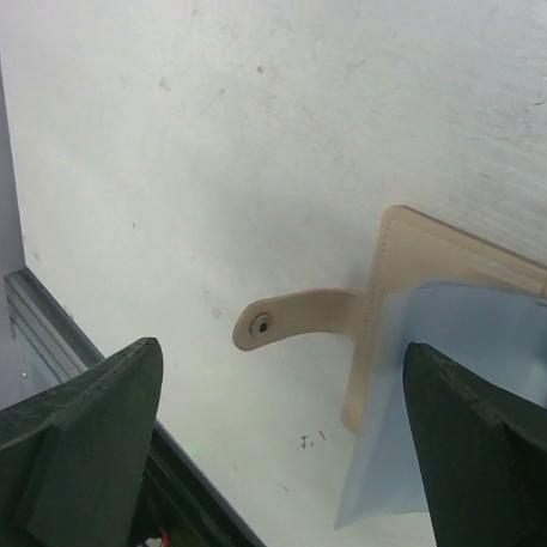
If we cropped this photo down to only its right half, would the part of the small tan-brown folding card holder near <427, 250> still be in it?

Yes

If the image were mistakenly rotated a full 360 degrees, which side of centre would the small tan-brown folding card holder near <427, 250> land on, right or left?

Right

